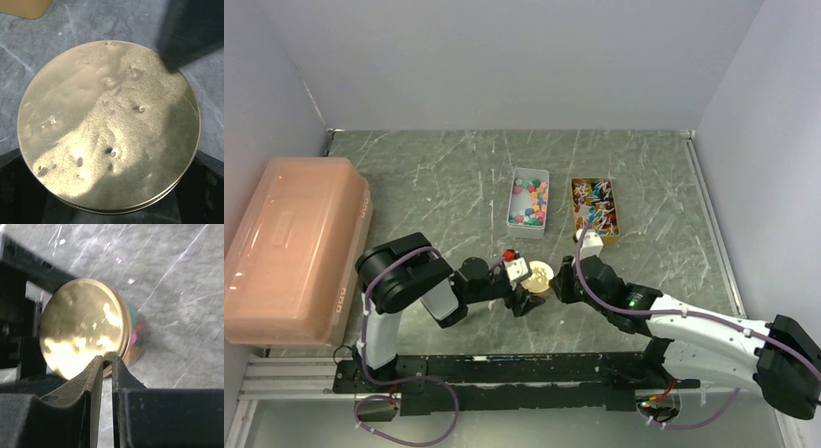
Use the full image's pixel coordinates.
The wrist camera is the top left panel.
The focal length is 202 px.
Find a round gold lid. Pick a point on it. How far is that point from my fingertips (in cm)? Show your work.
Where the fingertips would meet: pixel (113, 137), depth ≈ 14.9 cm
Round gold lid: pixel (109, 126), depth ≈ 8.6 cm
Forward = object depth - fingertip depth = 8.6 - 14.9 = -6.3 cm
Right of the fingertips ≈ 0.1 cm
Down from the fingertips ≈ -1.2 cm
Distance = √(forward² + right² + down²) = √((-6.3)² + 0.1² + (-1.2)²) = 6.4 cm
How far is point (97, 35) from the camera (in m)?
0.204
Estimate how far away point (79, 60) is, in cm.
10.1
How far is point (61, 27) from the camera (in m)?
0.208
